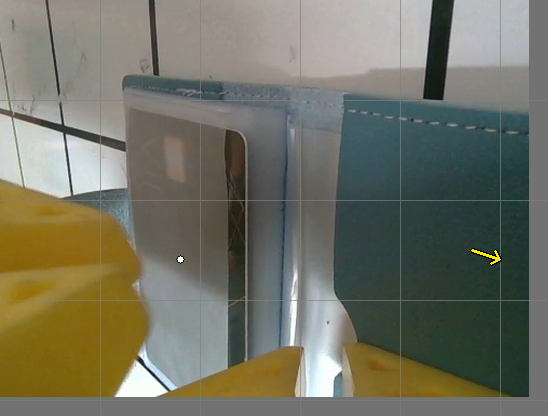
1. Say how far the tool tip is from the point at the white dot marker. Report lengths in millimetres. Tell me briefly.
About 47 mm straight-line.
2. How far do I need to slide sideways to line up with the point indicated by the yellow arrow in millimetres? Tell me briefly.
Maybe 25 mm to the right.
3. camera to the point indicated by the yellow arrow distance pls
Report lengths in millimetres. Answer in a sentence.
That's 63 mm.
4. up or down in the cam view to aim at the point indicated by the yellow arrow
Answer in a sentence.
Head up to aim at the point indicated by the yellow arrow.
